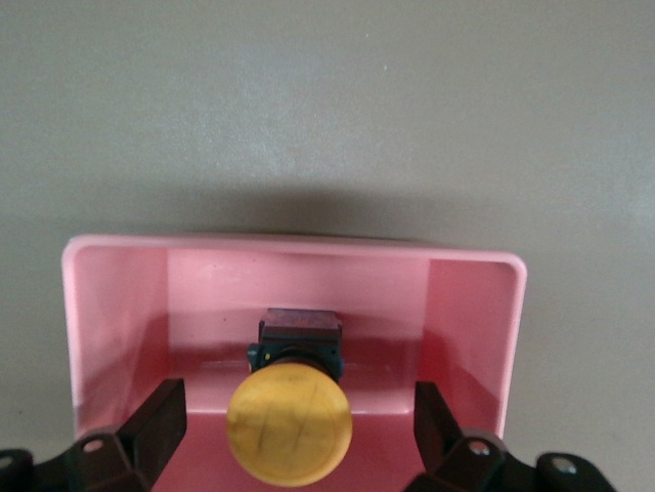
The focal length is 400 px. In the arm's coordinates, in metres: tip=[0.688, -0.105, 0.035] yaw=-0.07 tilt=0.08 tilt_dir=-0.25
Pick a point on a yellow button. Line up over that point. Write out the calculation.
Yellow button: at (290, 427)
Spot straight below the gripper: (304, 391)
Offset right in the image ≈ -0.005 m
Offset up in the image ≈ 0.014 m (measured in the arm's xy plane; from this camera angle, the point appears below the landing spot)
Image right, in the arm's axes = (cos(yaw), sin(yaw)) = (cos(-0.07), sin(-0.07)) = (0.998, -0.070)
Image up, in the arm's axes = (-sin(yaw), cos(yaw)) = (0.070, 0.998)
Move = offset right × image right + offset up × image up = -0.005 × (0.998, -0.070) + 0.014 × (0.070, 0.998) = (-0.004, 0.014) m
Target = tip + move = (0.688, -0.105) + (-0.004, 0.014) = (0.684, -0.091) m
Distance to move = √((-0.004)² + 0.014²) = 0.015 m
Lined up already (within 0.02 m)? 0.015 < 0.02, so yes
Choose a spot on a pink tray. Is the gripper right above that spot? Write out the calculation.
Pink tray: at (297, 261)
Spot straight below the gripper: (304, 391)
Offset right in the image ≈ -0.002 m
Offset up in the image ≈ 0.050 m
Image right, in the arm's axes = (cos(yaw), sin(yaw)) = (cos(-0.07), sin(-0.07)) = (0.998, -0.070)
Image up, in the arm's axes = (-sin(yaw), cos(yaw)) = (0.070, 0.998)
Move = offset right × image right + offset up × image up = -0.002 × (0.998, -0.070) + 0.050 × (0.070, 0.998) = (0.002, 0.050) m
Target = tip + move = (0.688, -0.105) + (0.002, 0.050) = (0.690, -0.055) m
Distance to move = √(0.002² + 0.050²) = 0.050 m
Lined up (within 0.02 m)? 0.050 ≥ 0.02, so no
